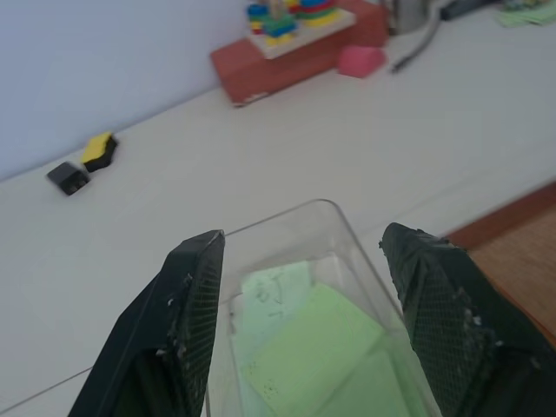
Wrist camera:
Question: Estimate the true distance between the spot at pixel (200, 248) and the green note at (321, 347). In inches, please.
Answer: It comes to 5.6 inches.

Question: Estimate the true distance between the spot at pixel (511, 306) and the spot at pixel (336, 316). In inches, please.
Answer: It comes to 6.3 inches.

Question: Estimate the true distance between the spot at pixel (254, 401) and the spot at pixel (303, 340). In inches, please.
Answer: It comes to 1.7 inches.

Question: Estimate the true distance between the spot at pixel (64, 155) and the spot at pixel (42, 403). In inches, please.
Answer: It comes to 18.9 inches.

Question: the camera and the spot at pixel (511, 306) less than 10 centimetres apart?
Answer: Yes.

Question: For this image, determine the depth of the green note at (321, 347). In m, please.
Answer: About 0.199 metres from the camera.

